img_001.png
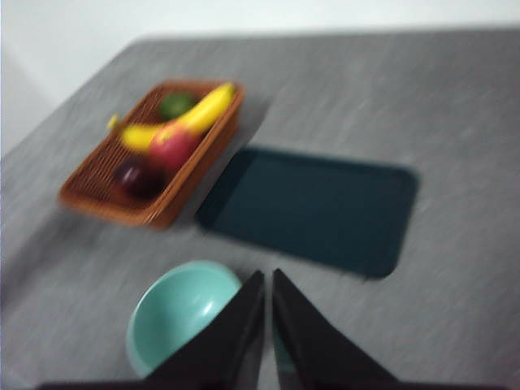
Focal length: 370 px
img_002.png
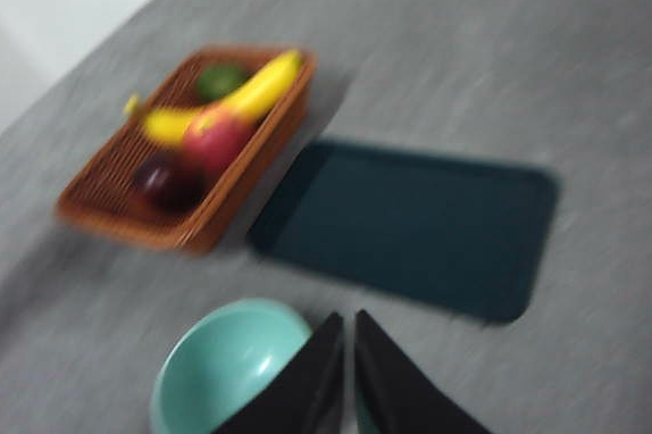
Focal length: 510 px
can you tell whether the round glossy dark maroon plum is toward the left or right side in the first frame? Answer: Left.
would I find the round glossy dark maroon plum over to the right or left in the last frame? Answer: Left.
